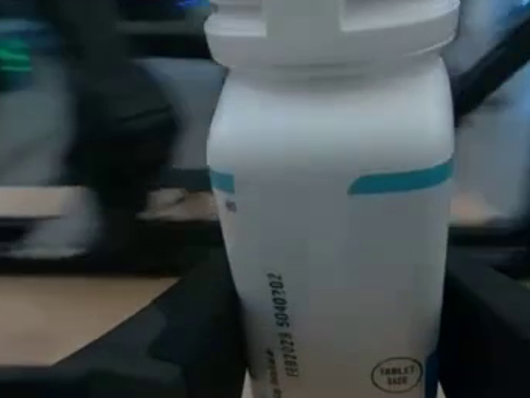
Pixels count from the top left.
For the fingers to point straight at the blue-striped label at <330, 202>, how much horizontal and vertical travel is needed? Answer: left by 0.2 in and up by 1.1 in
